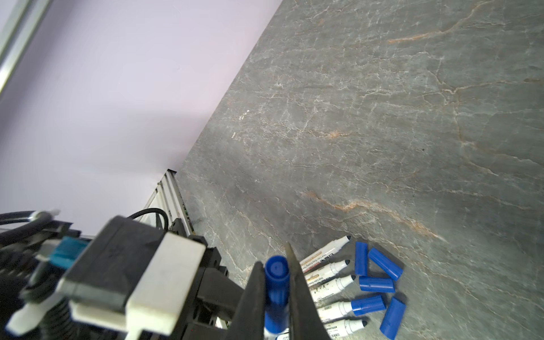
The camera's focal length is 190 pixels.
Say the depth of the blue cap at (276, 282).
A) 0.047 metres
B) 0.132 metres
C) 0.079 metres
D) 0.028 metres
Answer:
C
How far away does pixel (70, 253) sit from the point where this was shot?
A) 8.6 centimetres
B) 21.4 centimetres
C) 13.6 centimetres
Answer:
A
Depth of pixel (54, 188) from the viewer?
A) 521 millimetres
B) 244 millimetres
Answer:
A
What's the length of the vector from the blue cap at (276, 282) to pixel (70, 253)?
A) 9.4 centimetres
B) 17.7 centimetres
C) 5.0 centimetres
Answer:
A
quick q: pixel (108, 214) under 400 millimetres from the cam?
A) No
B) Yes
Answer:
A
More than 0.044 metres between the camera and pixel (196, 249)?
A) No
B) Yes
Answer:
B
